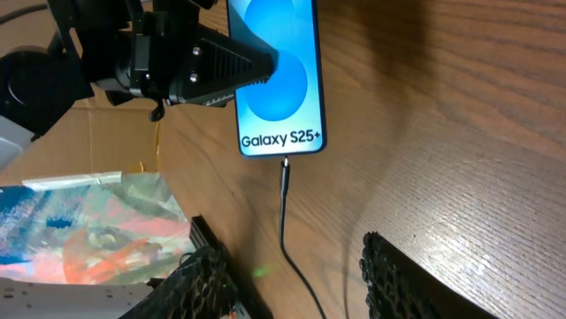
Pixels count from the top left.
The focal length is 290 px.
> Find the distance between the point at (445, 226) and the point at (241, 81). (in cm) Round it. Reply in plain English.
Close to 21 cm.
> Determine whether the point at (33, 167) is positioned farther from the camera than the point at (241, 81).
Yes
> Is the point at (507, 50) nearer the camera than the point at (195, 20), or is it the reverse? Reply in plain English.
That would be the point at (507, 50).
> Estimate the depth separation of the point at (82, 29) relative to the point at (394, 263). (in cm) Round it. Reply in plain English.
Something like 18 cm.
